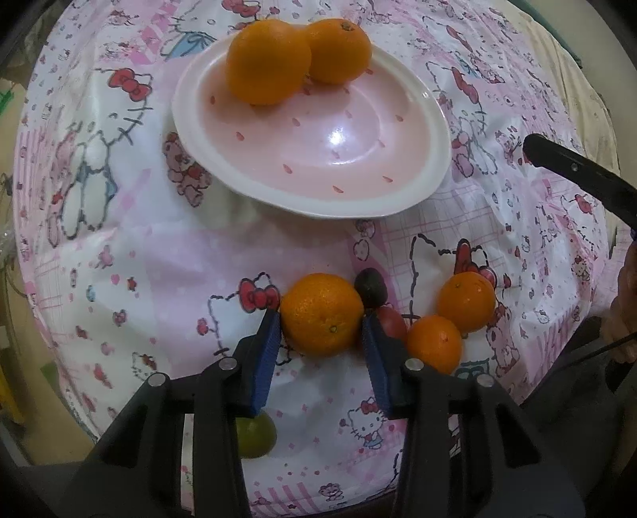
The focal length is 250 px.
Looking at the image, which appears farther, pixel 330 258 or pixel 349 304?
pixel 330 258

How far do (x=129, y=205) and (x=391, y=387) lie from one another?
146 mm

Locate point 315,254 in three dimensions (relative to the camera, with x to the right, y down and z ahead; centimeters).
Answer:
(-0.2, -0.1, 14.4)

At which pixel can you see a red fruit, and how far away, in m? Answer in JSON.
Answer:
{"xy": [392, 321], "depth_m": 0.130}

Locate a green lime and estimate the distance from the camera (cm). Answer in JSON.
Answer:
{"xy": [255, 436], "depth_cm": 9.3}

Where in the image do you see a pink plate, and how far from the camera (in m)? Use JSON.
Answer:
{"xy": [418, 187], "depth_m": 0.140}

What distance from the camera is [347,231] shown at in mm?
151

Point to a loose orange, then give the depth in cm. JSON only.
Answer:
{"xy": [321, 313], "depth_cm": 11.0}

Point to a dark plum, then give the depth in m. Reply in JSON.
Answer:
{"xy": [371, 287], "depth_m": 0.135}

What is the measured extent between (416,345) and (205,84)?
212 millimetres

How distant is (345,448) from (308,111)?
0.750ft

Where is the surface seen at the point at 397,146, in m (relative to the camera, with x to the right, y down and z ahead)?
(0.059, -0.083, 0.167)

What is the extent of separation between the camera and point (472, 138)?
0.612 feet

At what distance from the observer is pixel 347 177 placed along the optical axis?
0.151 m

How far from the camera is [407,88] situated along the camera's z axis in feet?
0.554

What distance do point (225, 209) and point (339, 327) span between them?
0.089 metres

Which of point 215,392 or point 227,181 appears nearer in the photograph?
point 215,392

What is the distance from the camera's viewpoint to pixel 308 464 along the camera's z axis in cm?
11.0

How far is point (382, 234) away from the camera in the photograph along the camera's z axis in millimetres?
157

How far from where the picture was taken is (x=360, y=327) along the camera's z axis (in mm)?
120

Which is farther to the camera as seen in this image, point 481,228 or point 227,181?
point 481,228

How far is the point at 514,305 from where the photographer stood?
0.169 m
